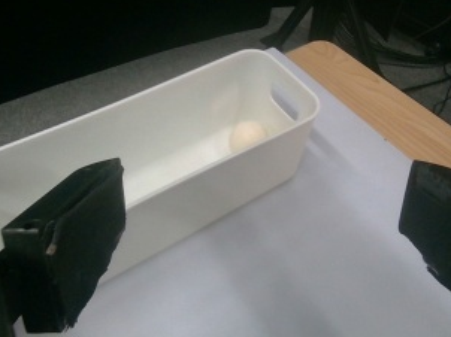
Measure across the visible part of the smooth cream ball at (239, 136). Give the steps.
Actual size: about 4.0 cm
Edge pixels: (228, 142), (262, 125)
Size in pixels = sqrt((262 - 228)^2 + (142 - 125)^2) = 38 px
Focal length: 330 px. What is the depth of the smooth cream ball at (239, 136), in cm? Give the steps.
Depth = focal length * actual size / size in pixels = 330 * 4.0 / 38 = 34.7 cm
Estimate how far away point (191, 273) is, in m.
0.270
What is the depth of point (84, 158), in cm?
27.7
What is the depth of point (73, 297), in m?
0.065
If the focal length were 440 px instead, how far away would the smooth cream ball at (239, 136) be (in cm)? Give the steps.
Depth = focal length * actual size / size in pixels = 440 * 4.0 / 38 = 46.3 cm
